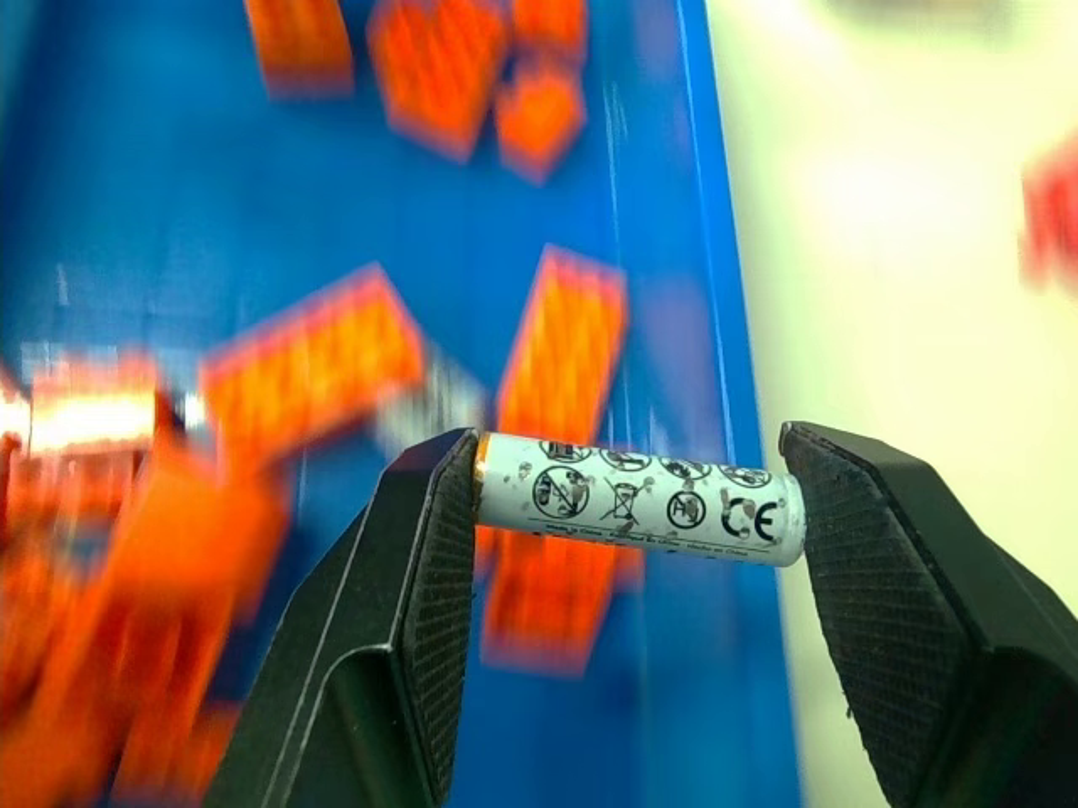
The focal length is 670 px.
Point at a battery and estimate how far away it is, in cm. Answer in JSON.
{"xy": [639, 500], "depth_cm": 9.1}
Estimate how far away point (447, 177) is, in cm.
23.9
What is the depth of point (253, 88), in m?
0.233
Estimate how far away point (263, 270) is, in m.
0.212
